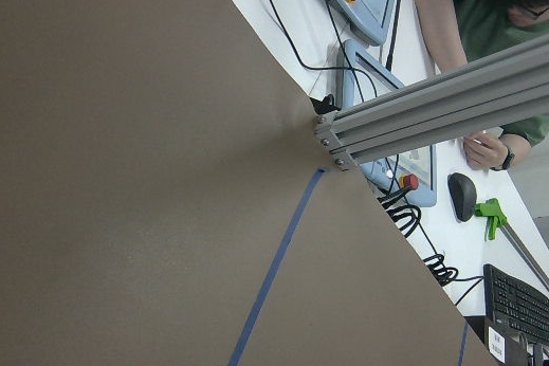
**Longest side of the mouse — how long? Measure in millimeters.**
Around 102mm.

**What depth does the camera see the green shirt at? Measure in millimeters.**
Around 1241mm.

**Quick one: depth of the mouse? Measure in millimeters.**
Around 1056mm.

